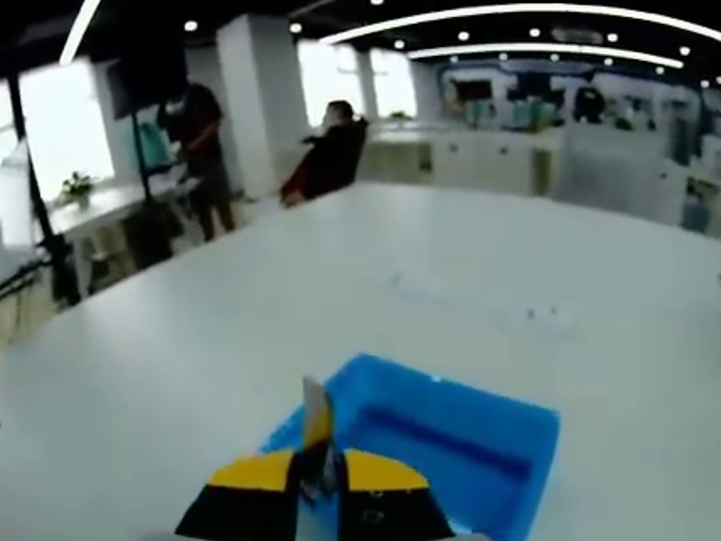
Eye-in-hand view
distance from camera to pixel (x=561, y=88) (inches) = 158.4
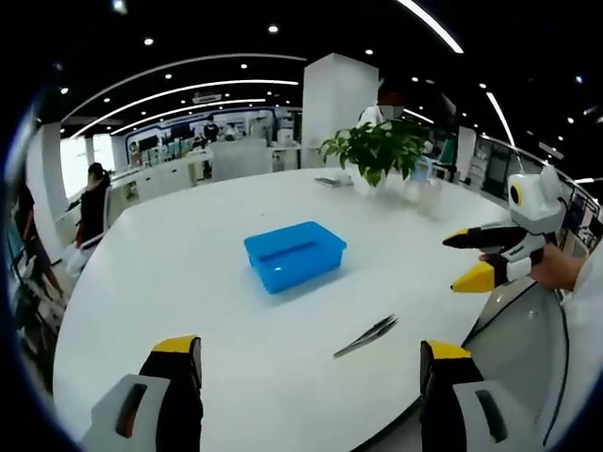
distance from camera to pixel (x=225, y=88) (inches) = 139.8
